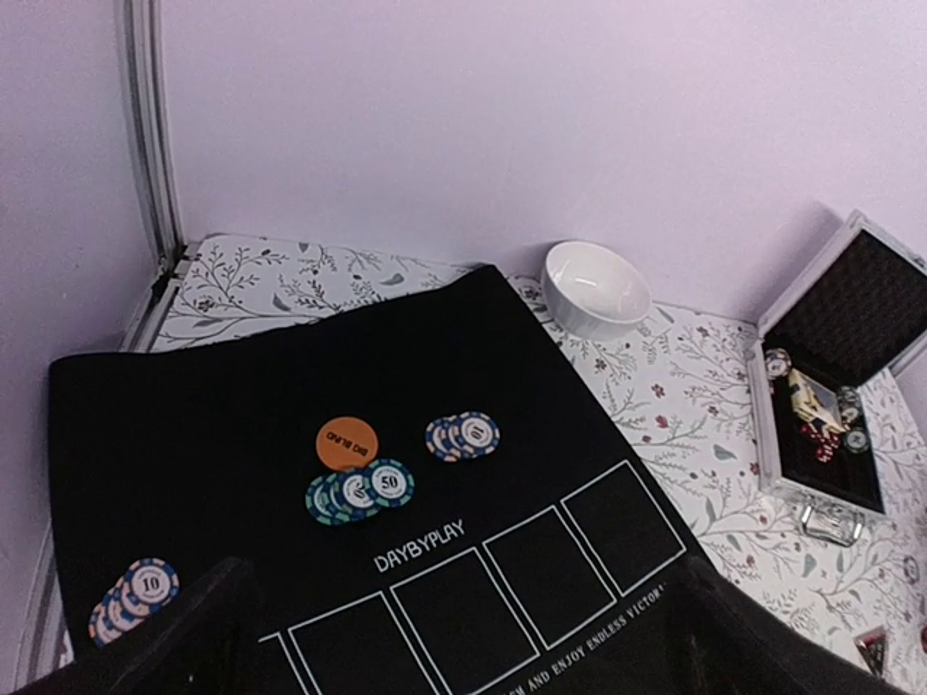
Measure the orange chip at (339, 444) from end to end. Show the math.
Actual size ≈ 4.8 cm
Endpoints: (316, 444), (377, 444)
Size in pixels = 377 - 316 = 61 px
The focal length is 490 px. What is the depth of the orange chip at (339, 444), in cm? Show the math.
Distance from the camera = focal length × actual size / size in pixels = 490 × 4.8 / 61 = 38.6 cm
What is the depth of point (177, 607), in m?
0.07
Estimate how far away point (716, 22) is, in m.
0.33
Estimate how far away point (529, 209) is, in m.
0.49
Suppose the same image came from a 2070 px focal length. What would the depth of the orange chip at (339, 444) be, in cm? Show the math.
Distance from the camera = focal length × actual size / size in pixels = 2070 × 4.8 / 61 = 162.9 cm
